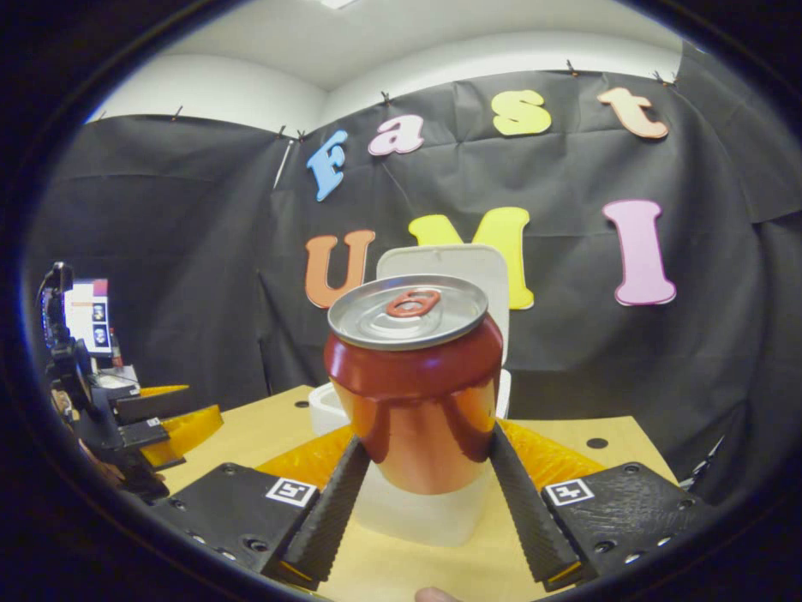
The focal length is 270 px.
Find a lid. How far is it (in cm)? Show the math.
Pixel: (413, 311)
Edges: (329, 322), (486, 302)
Apparent span = √((486 − 329)² + (322 − 302)²) = 158 px
True span ≈ 5.3 cm
Depth = focal length × true span / apparent span = 270 × 5.3 / 158 = 9.1 cm
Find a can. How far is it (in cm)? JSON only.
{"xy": [413, 350], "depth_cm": 7.7}
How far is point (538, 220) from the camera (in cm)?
64.7
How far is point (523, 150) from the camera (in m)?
0.648
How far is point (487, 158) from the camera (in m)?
0.693
